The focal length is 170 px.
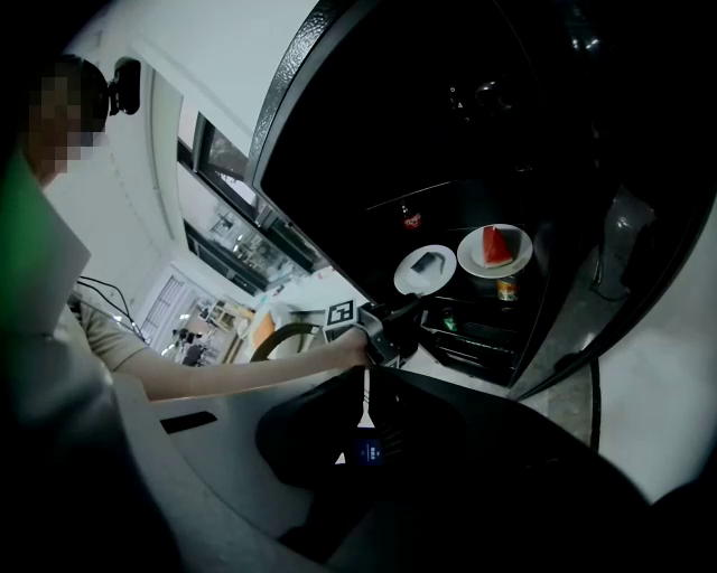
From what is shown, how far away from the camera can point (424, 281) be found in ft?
1.202

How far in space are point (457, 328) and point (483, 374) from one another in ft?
0.924

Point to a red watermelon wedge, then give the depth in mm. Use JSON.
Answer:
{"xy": [495, 249], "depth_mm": 256}

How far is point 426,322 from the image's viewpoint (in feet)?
1.773

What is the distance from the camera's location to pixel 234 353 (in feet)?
10.492

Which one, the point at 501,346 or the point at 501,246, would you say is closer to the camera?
the point at 501,246

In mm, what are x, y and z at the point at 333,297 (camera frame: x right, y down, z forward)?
(-302, 109, 1501)

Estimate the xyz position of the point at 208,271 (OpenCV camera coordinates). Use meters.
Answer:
(-3.212, -0.277, 2.708)

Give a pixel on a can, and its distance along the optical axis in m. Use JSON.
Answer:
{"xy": [506, 289], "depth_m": 0.346}

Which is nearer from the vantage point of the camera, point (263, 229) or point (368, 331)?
point (368, 331)

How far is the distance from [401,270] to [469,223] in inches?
8.35

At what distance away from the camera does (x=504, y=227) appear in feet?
0.984

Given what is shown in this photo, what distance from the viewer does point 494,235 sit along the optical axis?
249mm

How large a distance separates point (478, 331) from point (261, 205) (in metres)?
1.737

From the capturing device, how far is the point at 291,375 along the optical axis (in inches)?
7.65

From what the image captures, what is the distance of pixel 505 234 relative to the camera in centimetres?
29.3

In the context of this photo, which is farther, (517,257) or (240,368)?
(517,257)

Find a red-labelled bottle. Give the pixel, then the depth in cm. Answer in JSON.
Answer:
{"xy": [410, 216], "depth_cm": 38.7}

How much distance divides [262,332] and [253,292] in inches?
74.29

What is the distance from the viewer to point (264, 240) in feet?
4.643
